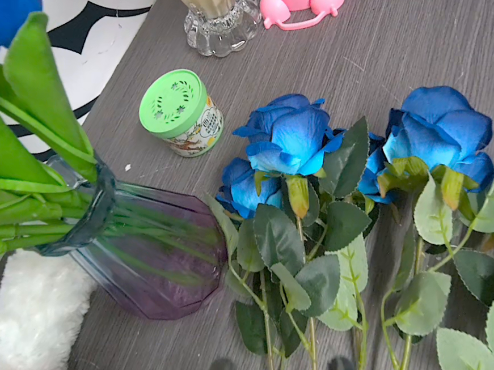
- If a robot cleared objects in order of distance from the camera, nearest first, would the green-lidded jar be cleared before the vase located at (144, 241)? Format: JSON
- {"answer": "no"}
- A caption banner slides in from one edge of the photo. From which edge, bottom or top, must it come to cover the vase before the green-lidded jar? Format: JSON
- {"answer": "bottom"}
